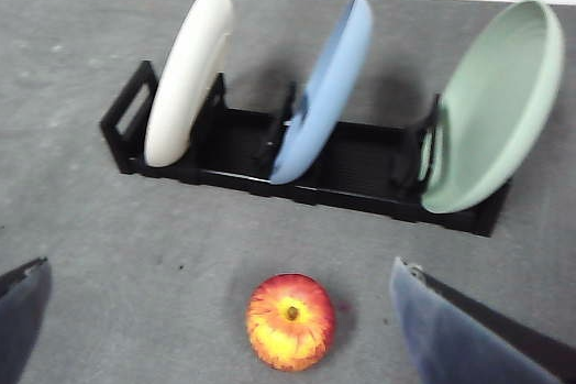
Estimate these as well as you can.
do i go right to grab the apple? Yes or no?
Yes.
do i go right to grab the sage-green plate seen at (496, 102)? Yes or no?
Yes.
How much further along its pointing direction must the tool tip go to reach the level of the apple in centimetres?
Approximately 19.5 centimeters.
How far does the arm still need to advance before the fingertips are even with the sage-green plate in centimetres?
Approximately 34.3 centimeters.
How much do I need to move up or down, in my own frame, to center the gripper on the apple in centimetres?
Down by 16.8 centimeters.
